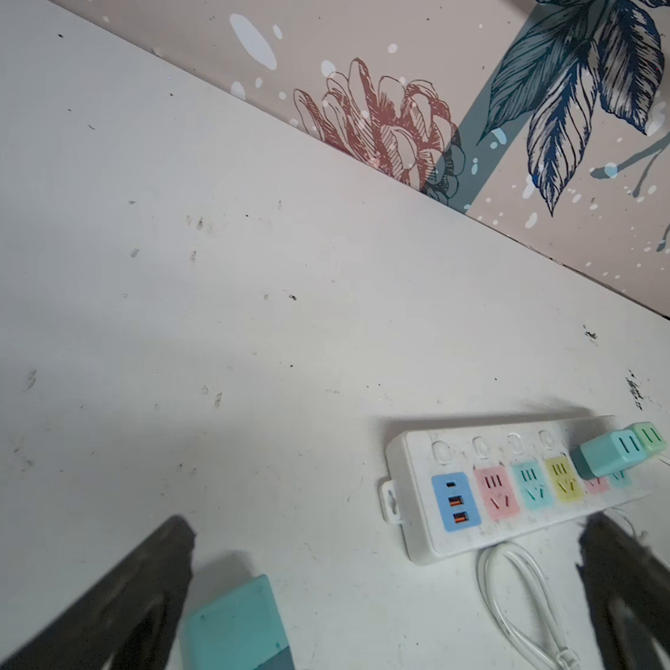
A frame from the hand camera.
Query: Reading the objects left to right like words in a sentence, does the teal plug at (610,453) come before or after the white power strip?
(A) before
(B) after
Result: (B) after
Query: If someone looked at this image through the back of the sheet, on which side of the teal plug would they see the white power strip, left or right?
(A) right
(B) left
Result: (A) right
